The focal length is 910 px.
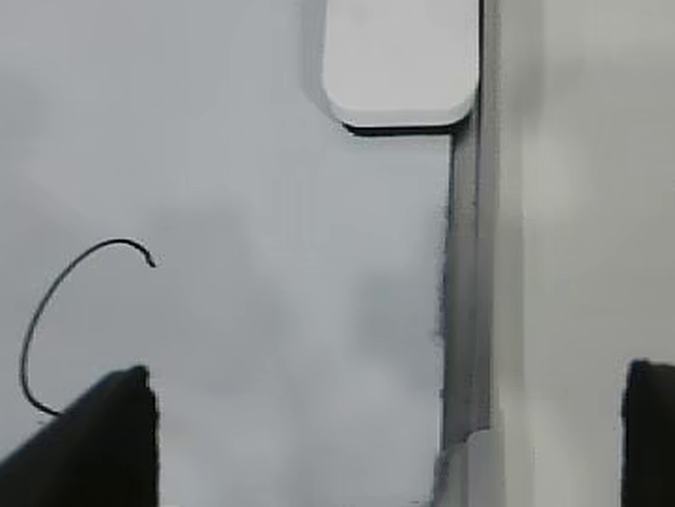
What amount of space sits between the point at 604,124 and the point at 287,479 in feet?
0.621

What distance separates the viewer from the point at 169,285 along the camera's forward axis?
0.342 metres

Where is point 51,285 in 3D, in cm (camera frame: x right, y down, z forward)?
(-10.5, 1.2, 34.7)

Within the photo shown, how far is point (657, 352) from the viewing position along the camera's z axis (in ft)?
1.057

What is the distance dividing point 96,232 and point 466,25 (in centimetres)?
16.2

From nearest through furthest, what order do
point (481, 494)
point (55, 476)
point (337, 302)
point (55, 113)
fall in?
point (55, 476) → point (481, 494) → point (337, 302) → point (55, 113)

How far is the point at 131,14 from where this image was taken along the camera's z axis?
1.345ft

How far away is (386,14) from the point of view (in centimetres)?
35.5

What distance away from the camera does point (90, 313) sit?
0.340 metres

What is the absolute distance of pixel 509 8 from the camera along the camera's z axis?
399 mm

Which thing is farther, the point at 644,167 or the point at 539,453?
the point at 644,167

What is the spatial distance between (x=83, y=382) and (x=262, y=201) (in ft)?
0.303

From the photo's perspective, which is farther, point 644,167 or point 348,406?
point 644,167

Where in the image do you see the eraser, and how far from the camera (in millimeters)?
(399,0), 357 millimeters

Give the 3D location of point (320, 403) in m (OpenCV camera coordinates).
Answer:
(-0.006, 0.051, 0.314)

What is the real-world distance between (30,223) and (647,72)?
256 mm

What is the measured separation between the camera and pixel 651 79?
375 millimetres

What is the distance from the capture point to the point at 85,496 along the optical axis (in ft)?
0.311
